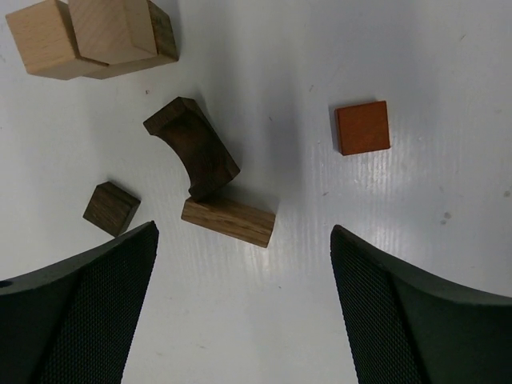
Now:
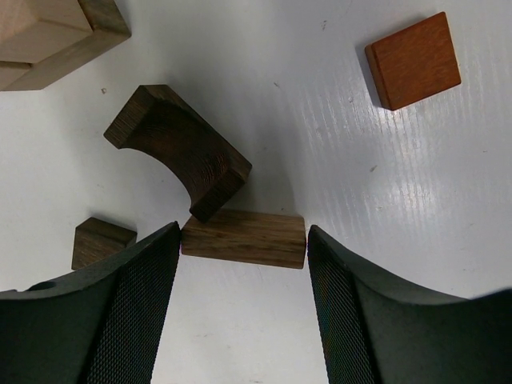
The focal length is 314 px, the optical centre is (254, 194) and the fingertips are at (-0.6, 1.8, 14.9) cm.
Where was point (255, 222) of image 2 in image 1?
[238, 208]
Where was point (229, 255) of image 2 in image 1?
[216, 227]
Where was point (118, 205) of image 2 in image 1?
[132, 177]
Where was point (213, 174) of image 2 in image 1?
[211, 169]
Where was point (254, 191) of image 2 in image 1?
[237, 189]
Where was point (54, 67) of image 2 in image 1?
[119, 68]
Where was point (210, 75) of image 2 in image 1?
[226, 101]
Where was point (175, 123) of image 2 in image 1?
[194, 128]
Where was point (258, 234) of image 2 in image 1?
[240, 216]
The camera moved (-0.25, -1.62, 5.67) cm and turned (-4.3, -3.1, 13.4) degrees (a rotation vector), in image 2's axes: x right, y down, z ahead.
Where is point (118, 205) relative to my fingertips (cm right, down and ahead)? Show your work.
Match in image 1: (132, 177)
Lens distortion: small
With the camera's turn undone = (132, 177) rotated by (4.3, 3.1, -13.4) degrees = (147, 180)
Shift in x = 147 - 118 = 29 px
Pixels from centre = 147 - 254 = -107 px
Depth = (focal length * move right - pixels from centre * move ahead) / shift = (314 * (-0.25) - (-107) * 5.67) / 29 = (-78.5 - (-606.69)) / 29 = 528.19 / 29 = 18.2 cm
Right of the camera = (x - centre x) * depth / focal length = (118 - 254) * 18.2 / 314 = -7.9 cm
Down from the camera = (y - centre y) * depth / focal length = (205 - 194) * 18.2 / 314 = 0.6 cm
From the fingertips = (right, down, depth) - fingertips = (-7.9, 0.6, 18.2) - (-0.6, 1.8, 14.9) = (-7.3, -1.2, 3.3) cm
Between the fingers? no
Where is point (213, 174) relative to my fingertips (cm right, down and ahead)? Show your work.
Match in image 1: (211, 169)
Lens distortion: small
With the camera's turn undone = (211, 169) rotated by (4.3, 3.1, -13.4) degrees = (220, 154)
Shift in y = 154 - 174 = -20 px
Pixels from centre = 154 - 194 = -40 px
Depth = (focal length * move down - pixels from centre * move ahead) / shift = (314 * (-1.62) - (-40) * 5.67) / (-20) = (-508.68 - (-226.8)) / (-20) = -281.88 / (-20) = 14.1 cm
Right of the camera = (x - centre x) * depth / focal length = (213 - 254) * 14.1 / 314 = -1.8 cm
Down from the camera = (y - centre y) * depth / focal length = (174 - 194) * 14.1 / 314 = -0.9 cm
From the fingertips = (right, down, depth) - fingertips = (-1.8, -0.9, 14.1) - (-0.6, 1.8, 14.9) = (-1.2, -2.7, -0.8) cm
Between the fingers? no
